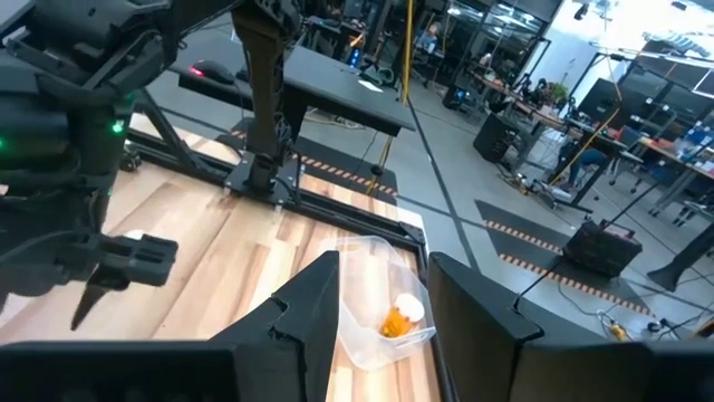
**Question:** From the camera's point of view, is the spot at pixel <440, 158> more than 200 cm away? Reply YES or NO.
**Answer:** YES.

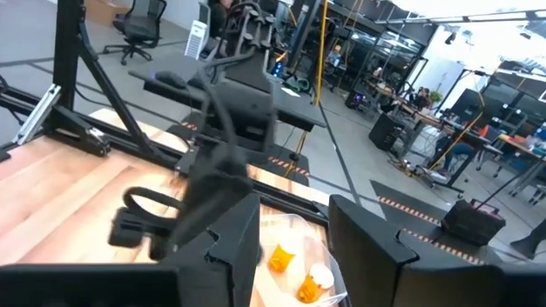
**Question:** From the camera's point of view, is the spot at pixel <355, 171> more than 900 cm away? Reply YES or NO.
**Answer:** NO.

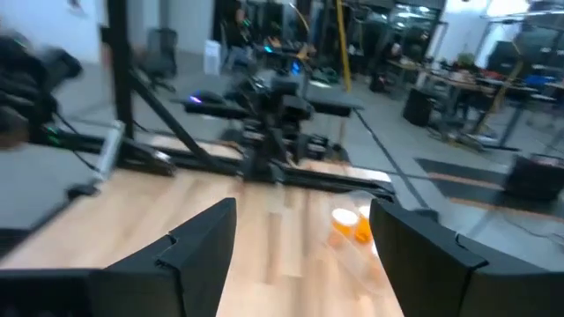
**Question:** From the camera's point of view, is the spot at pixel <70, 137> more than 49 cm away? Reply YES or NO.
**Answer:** YES.

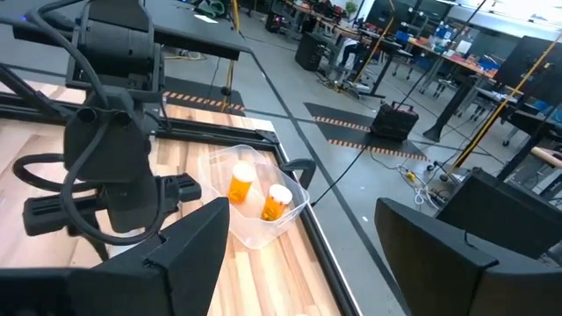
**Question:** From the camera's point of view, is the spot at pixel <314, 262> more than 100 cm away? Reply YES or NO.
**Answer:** NO.

